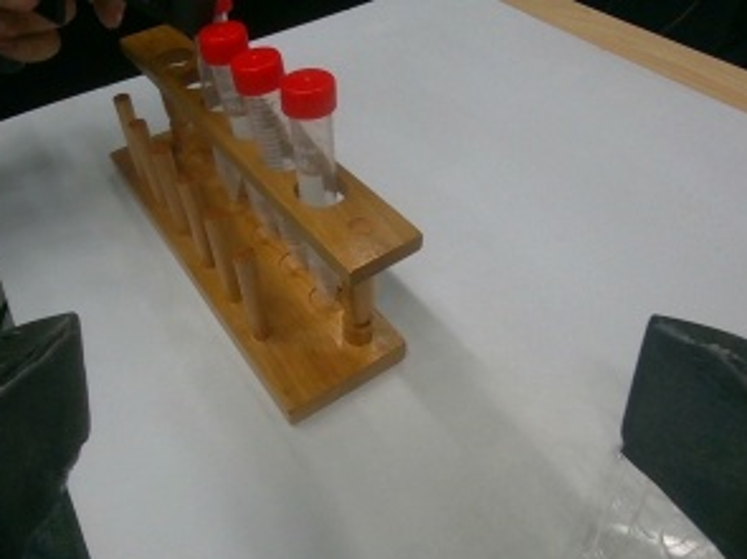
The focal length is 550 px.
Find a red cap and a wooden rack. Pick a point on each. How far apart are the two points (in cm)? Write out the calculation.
Red cap: pixel (307, 84), depth ≈ 19.8 cm
Wooden rack: pixel (320, 345), depth ≈ 26.7 cm
Offset across the image ≈ 9.9 cm
Depth offset = 26.7 - 19.8 = 6.9 cm
Straight-line distance = sqrt(offset across the image^2 + depth offset^2) = sqrt(9.9^2 + 6.9^2) = 12.1 cm
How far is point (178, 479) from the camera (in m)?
0.243
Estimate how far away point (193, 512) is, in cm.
23.3
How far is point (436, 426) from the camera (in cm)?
25.2
